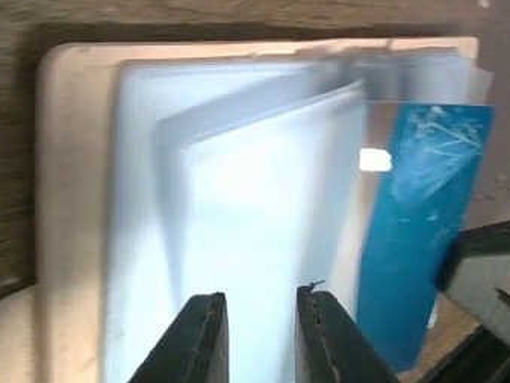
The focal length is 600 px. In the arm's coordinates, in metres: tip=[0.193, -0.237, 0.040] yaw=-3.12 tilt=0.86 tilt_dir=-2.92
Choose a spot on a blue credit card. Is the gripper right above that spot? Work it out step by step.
Blue credit card: at (439, 143)
Going straight down, the gripper lands at: (140, 261)
Gap right in the image ≈ 0.081 m
Gap up in the image ≈ 0.007 m
Image right, in the arm's axes = (cos(yaw), sin(yaw)) = (cos(-3.12), sin(-3.12)) = (-1.000, -0.022)
Image up, in the arm's axes = (-sin(yaw), cos(yaw)) = (0.022, -1.000)
Move = gap right × image right + gap up × image up = 0.081 × (-1.000, -0.022) + 0.007 × (0.022, -1.000) = (-0.081, -0.009) m
Target = tip + move = (0.193, -0.237) + (-0.081, -0.009) = (0.112, -0.246) m
Distance to move = √((-0.081)² + (-0.009)²) = 0.081 m
Lined up (within 0.02 m)? 0.081 ≥ 0.02, so no
